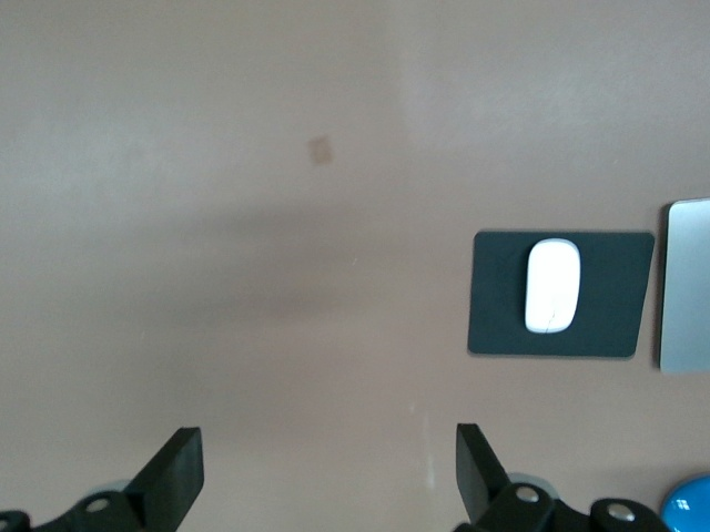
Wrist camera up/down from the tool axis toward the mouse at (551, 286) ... Up.
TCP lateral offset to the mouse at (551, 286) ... Right: 23.7 cm.
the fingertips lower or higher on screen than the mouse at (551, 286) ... Lower.
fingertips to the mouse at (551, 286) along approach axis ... 34.2 cm.
